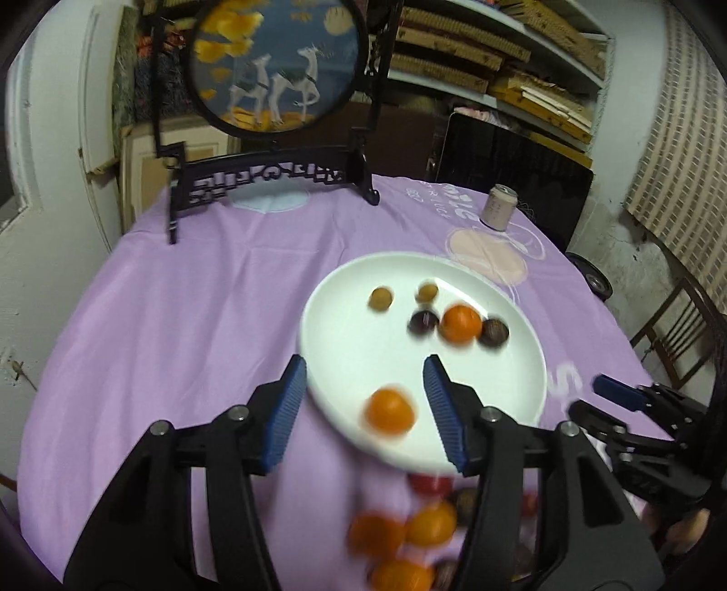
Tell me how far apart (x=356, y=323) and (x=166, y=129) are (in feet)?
4.085

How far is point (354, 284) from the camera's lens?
30.9cm

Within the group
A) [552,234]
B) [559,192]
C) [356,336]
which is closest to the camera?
[356,336]

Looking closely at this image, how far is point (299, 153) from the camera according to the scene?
45.0 cm

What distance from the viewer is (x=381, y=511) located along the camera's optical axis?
0.523ft

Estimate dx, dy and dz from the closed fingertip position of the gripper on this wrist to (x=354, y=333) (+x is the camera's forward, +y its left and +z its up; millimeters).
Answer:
(146, 8, -10)

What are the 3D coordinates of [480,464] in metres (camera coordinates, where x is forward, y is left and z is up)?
(0.060, -0.032, -0.048)

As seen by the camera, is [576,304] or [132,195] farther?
[132,195]

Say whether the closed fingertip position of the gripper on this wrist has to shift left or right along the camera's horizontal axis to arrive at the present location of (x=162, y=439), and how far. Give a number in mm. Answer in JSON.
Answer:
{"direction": "left", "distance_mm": 59}

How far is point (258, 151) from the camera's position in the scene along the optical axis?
0.412 m

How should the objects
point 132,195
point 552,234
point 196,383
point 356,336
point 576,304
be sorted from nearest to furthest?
1. point 196,383
2. point 356,336
3. point 576,304
4. point 132,195
5. point 552,234

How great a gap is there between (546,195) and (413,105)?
824 mm

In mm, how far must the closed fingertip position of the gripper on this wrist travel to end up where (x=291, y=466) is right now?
120

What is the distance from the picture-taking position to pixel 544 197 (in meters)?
1.195

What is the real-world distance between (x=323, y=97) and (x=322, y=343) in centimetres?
40.6

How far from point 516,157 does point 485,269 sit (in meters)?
1.019

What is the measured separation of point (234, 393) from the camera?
0.210 m

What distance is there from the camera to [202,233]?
37.8cm

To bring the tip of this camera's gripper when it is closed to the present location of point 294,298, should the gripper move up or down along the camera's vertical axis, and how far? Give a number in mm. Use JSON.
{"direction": "up", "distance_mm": 24}

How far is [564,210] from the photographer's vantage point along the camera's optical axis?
123.7 centimetres

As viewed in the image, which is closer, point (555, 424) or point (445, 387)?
point (445, 387)

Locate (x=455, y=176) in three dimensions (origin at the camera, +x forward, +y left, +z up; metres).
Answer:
(1.131, -0.410, 0.502)

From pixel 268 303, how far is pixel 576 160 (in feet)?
5.511

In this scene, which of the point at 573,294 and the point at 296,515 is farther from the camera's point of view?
the point at 573,294

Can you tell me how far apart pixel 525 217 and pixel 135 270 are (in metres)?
0.840

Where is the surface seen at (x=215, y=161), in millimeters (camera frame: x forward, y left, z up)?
(376, 242, 208)

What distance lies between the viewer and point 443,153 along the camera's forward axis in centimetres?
106.5
